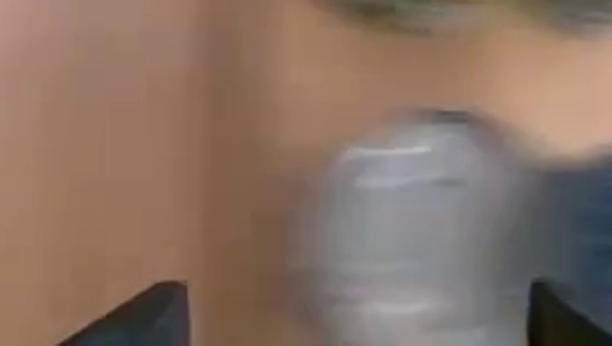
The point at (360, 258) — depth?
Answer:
19.3 centimeters.
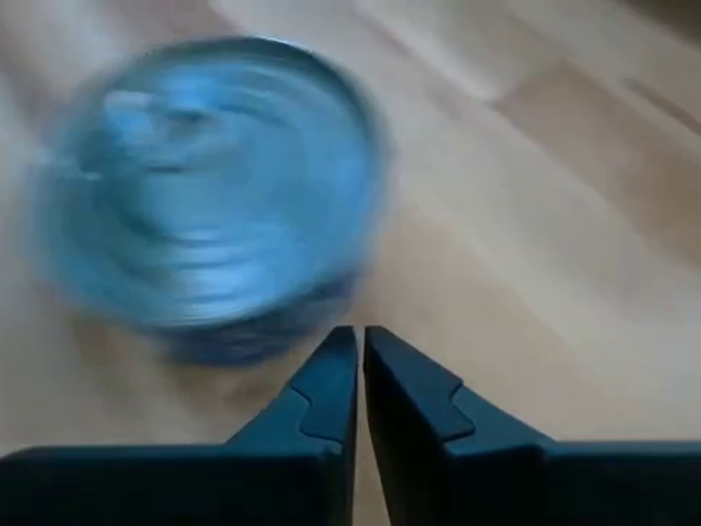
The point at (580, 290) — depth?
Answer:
13.6 centimeters.
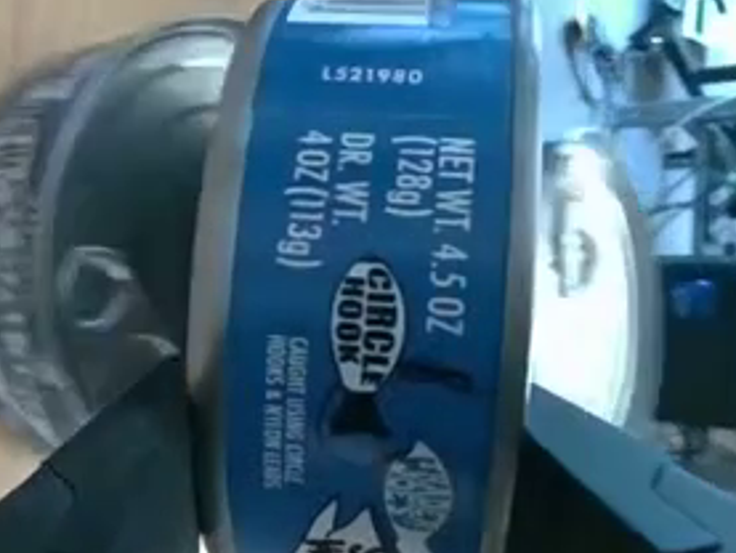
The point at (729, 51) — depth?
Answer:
340.7 centimeters.
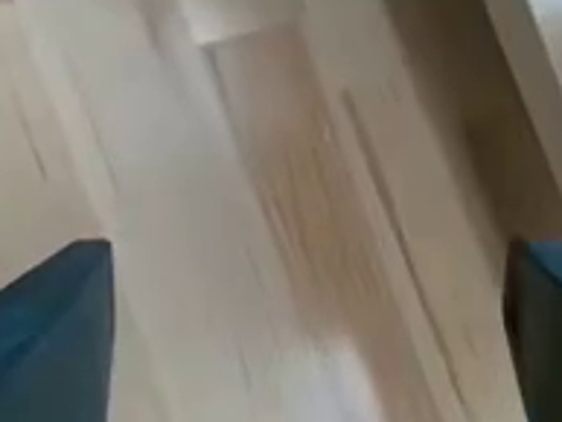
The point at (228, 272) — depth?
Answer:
20.9 centimeters.
